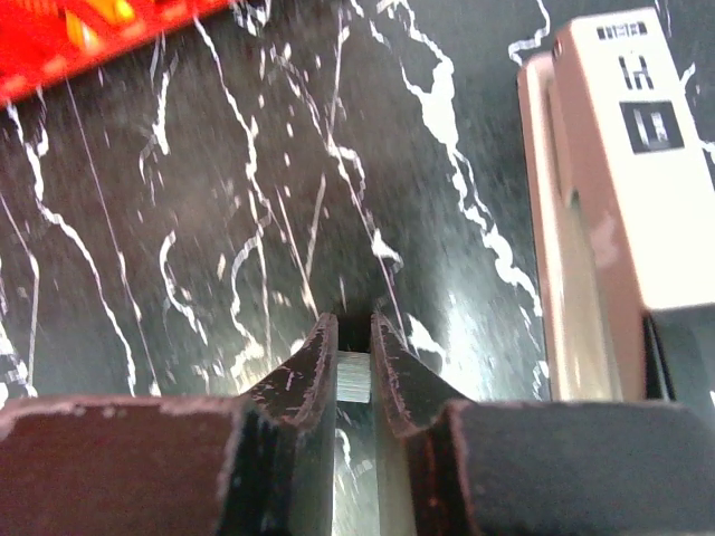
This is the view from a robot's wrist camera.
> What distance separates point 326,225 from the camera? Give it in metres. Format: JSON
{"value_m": 0.154}
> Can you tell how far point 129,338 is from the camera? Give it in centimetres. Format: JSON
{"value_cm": 15.8}
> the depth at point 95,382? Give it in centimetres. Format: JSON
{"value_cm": 15.9}
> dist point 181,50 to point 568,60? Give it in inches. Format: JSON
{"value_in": 5.1}
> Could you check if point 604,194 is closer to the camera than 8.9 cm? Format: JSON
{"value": false}
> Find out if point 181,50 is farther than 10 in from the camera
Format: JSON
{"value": false}
